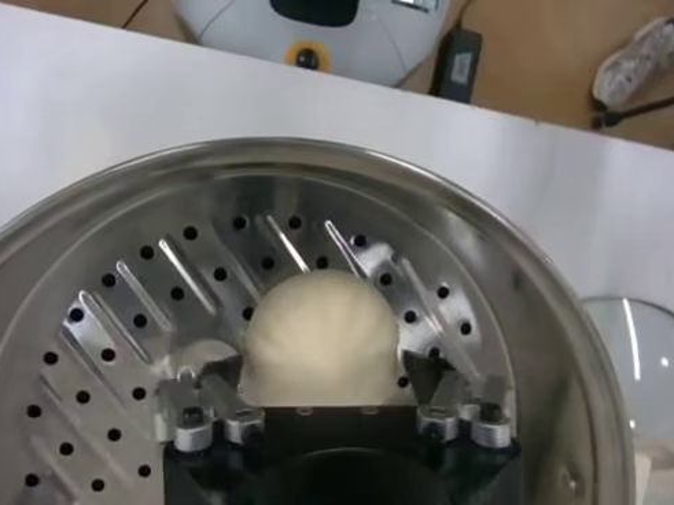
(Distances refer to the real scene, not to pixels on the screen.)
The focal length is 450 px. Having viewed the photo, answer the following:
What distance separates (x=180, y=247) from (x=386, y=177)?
110 millimetres

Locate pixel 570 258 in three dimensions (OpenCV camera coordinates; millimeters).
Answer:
(216, 6, 435)

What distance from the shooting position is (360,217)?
23.6 centimetres

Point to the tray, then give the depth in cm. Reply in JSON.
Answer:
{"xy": [137, 330], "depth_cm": 21.7}

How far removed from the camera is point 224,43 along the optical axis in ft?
2.753

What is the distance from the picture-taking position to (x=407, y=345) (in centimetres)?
24.7

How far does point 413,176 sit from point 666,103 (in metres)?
1.187

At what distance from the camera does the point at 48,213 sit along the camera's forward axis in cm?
13.9

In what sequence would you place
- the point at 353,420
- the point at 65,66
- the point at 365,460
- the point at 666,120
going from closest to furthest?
the point at 365,460
the point at 353,420
the point at 65,66
the point at 666,120

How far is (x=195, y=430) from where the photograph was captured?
0.137 m

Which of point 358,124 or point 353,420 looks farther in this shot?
point 358,124

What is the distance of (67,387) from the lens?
21.3 cm

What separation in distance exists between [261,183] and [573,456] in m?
0.195

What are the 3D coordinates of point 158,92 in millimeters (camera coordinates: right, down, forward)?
(-141, -126, 348)

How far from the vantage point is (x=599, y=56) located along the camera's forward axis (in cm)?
125.3

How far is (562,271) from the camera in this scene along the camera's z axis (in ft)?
1.423

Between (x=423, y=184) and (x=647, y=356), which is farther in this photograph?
(x=647, y=356)

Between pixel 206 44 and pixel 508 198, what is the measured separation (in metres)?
0.680
